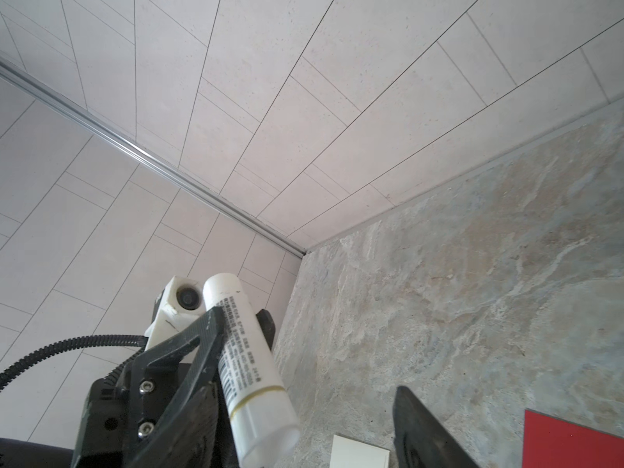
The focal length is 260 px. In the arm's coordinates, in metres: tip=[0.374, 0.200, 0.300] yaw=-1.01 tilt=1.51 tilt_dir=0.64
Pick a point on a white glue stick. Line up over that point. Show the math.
White glue stick: at (263, 416)
Going straight down, the gripper lands: below the image
Gap right in the image ≈ -0.013 m
Gap up in the image ≈ -0.001 m
Image right, in the arm's axes = (cos(yaw), sin(yaw)) = (cos(-1.01), sin(-1.01)) = (0.532, -0.847)
Image up, in the arm's axes = (-sin(yaw), cos(yaw)) = (0.847, 0.532)
Move = gap right × image right + gap up × image up = -0.013 × (0.532, -0.847) + (-0.001) × (0.847, 0.532) = (-0.008, 0.010) m
New position = tip + move = (0.374, 0.200) + (-0.008, 0.010) = (0.366, 0.210) m
Distance to move = √((-0.008)² + 0.010²) = 0.013 m
Lined up before the move (within 0.02 m)? 0.013 < 0.02, so yes
